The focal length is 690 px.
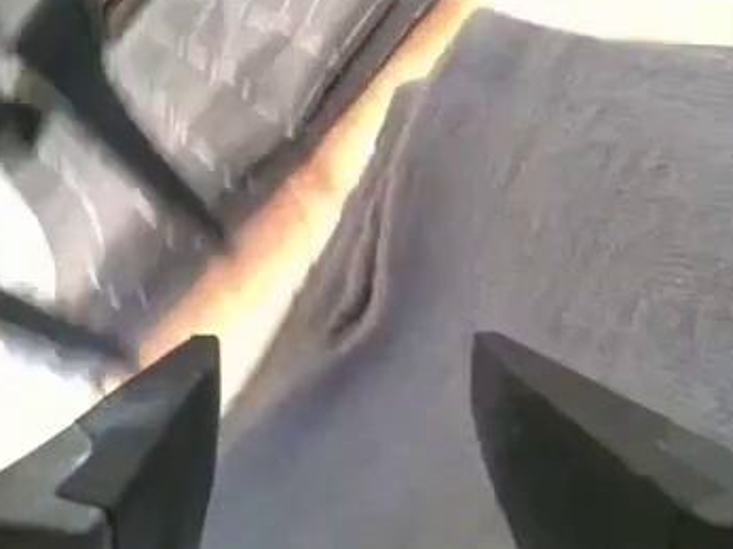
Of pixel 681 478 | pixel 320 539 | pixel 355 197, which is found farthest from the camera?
pixel 355 197

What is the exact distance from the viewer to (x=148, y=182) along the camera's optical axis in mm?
170

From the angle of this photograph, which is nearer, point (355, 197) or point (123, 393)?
point (123, 393)

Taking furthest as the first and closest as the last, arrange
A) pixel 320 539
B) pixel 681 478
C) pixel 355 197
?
pixel 355 197, pixel 320 539, pixel 681 478

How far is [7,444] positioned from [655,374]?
27.4 centimetres

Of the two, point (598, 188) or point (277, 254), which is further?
point (277, 254)

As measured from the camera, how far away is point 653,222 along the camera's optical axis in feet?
0.574

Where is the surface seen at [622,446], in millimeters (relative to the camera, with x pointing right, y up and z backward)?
(25, -17, -71)

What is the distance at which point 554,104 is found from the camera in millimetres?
210

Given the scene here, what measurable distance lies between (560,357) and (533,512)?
9.0cm

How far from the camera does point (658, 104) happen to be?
189mm

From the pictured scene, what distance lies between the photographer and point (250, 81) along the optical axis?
0.983 ft

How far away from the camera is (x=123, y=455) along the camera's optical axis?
0.206ft

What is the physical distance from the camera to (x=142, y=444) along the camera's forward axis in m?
0.065

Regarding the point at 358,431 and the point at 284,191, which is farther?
the point at 284,191

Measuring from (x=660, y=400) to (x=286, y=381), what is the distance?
0.110m

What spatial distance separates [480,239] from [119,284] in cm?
16.4

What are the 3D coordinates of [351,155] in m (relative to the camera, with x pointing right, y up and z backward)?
(-0.006, 0.045, -0.255)

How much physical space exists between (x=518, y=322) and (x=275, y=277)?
9.7cm

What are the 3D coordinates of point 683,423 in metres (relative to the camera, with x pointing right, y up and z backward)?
(0.065, -0.031, -0.150)

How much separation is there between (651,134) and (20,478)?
174 mm

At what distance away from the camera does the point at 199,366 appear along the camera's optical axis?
0.086m

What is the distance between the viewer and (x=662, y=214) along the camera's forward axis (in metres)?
0.174
